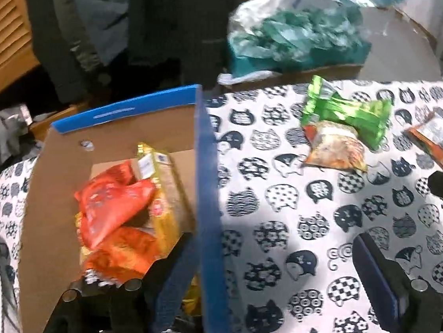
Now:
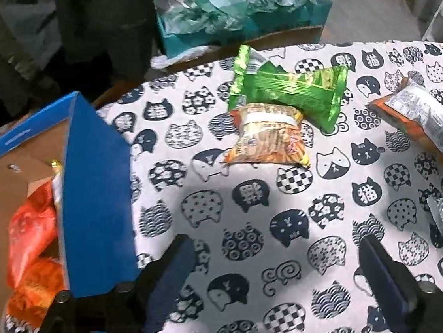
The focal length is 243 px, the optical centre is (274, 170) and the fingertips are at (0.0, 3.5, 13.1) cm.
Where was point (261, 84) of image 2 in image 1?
[332, 107]
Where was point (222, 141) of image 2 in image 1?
[296, 148]
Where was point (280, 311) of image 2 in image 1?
[340, 282]
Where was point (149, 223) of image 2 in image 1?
[238, 205]
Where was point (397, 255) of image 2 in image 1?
[425, 245]
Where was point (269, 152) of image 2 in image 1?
[335, 159]
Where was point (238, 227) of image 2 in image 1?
[310, 214]
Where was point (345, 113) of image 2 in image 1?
[387, 136]
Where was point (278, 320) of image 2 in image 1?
[338, 290]
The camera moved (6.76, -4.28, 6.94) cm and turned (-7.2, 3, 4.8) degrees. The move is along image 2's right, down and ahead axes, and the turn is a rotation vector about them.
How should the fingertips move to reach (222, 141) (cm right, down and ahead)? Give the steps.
In image 1: (296, 148)
Lens distortion: small
Without the rotation = (296, 148) rotated by (7.2, -3, -4.8) degrees = (280, 116)
Parallax in x = 280 - 222 = 58 px
Pixels from centre = 280 - 274 = 6 px
Depth = (focal length * move right - pixels from centre * move ahead) / parallax = (243 * 6.76 - 6 * 6.94) / 58 = (1642.68 - 41.64) / 58 = 1601.04 / 58 = 27.6 cm
Right of the camera: about -6.1 cm
Down from the camera: about -3.4 cm
From the fingertips = (right, down, depth) - fingertips = (-6.1, -3.4, 27.6) - (0.0, 3.5, 13.1) = (-6.1, -6.9, 14.5) cm
If I closed now, would that point be between the fingertips? no
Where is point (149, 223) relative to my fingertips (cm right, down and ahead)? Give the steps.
In image 1: (238, 205)
Lens distortion: too large to triangulate
Depth by eye: about 21.6 cm
Right of the camera: about -12.6 cm
Down from the camera: about 5.3 cm
From the fingertips = (right, down, depth) - fingertips = (-12.6, 5.3, 21.6) - (0.0, 3.5, 13.1) = (-12.6, 1.8, 8.5) cm
If I closed now, would that point be between the fingertips? no
